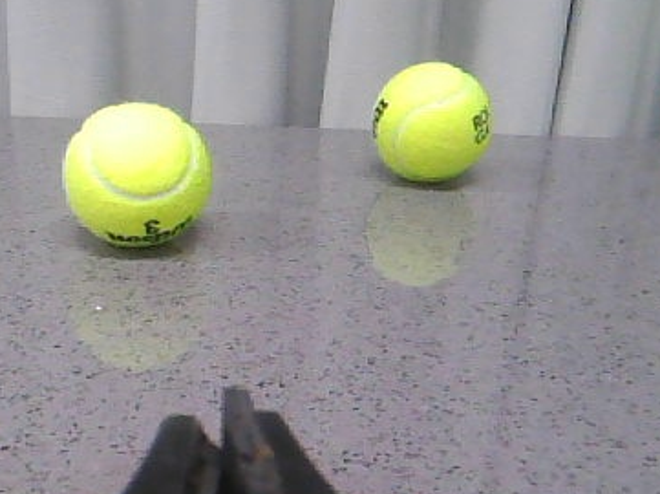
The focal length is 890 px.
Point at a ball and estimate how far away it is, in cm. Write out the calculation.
Position in the image: (432, 108)
Opposite edges: (431, 63), (431, 182)
Span in pixels = 182 − 63 = 119 px
True span ≈ 6.4 cm
Distance = focal length × true span ÷ span in pixels = 890 × 6.4 ÷ 119 = 47.9 cm
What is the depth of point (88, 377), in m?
0.30
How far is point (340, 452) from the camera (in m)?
0.26
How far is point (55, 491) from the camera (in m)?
0.24
